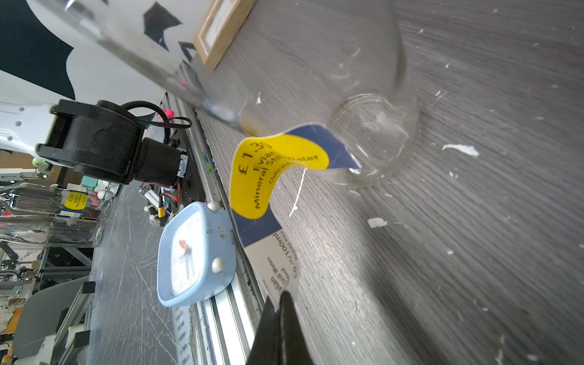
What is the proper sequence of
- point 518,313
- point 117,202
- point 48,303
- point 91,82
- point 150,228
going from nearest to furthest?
point 518,313, point 150,228, point 91,82, point 117,202, point 48,303

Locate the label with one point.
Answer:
(271, 171)

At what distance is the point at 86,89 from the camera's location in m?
0.47

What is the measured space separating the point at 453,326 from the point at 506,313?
0.02m

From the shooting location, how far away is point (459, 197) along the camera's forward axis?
0.11 m

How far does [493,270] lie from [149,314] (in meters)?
0.39

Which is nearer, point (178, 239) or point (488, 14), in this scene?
point (488, 14)

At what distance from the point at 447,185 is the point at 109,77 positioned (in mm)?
651

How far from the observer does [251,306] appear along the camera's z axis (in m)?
0.19

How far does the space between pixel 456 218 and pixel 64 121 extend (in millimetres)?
373

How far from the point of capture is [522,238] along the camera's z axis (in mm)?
92

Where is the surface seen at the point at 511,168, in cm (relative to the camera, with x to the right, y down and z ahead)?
(11.1, -0.7, 9.9)

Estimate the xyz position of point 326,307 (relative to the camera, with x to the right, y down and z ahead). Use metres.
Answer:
(0.031, 0.079, 0.141)

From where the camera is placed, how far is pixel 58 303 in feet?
2.89

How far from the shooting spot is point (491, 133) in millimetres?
106

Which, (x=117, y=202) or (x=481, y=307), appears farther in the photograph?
(x=117, y=202)

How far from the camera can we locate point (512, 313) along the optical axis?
0.09m

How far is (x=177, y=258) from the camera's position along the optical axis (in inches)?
9.11
